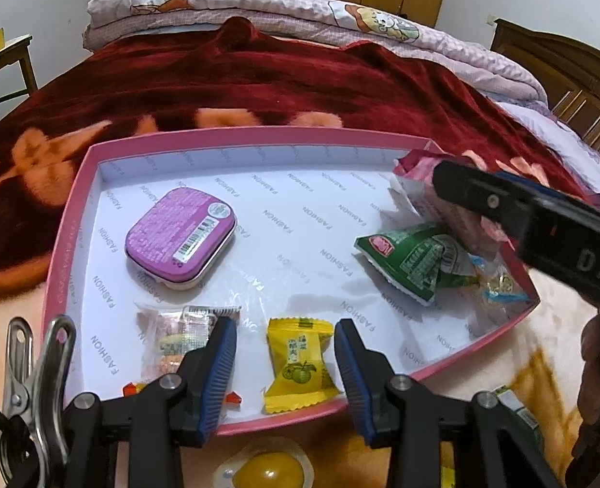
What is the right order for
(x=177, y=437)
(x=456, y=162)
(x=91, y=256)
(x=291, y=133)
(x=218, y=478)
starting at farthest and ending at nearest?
(x=291, y=133), (x=91, y=256), (x=456, y=162), (x=218, y=478), (x=177, y=437)

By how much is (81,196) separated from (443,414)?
19.8 cm

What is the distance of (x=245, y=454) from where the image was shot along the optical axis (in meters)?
0.099

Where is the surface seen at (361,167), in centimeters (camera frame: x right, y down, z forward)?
(5.2, -6.4, 23.9)

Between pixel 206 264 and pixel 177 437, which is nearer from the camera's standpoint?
pixel 177 437

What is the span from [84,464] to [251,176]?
0.194 meters

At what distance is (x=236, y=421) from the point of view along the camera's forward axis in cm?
11.0

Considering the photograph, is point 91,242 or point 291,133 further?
point 291,133

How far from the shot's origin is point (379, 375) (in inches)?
3.16

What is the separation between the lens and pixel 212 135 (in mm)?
185

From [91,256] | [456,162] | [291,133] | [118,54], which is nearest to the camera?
[456,162]

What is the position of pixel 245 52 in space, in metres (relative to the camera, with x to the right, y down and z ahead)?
(-0.096, -0.356, 0.461)

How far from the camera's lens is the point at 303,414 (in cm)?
9.4

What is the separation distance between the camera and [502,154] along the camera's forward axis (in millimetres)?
400

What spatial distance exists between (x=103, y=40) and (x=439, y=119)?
3.214ft

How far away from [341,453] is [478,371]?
10.1 centimetres

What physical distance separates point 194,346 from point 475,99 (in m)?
0.767

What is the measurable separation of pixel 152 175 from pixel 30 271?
0.358 feet

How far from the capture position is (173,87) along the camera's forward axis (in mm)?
283

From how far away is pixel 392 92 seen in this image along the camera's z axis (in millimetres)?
465

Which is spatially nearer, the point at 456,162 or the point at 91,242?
the point at 456,162

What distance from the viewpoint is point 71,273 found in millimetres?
117

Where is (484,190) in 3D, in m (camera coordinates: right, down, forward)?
(0.075, -0.022, 0.101)
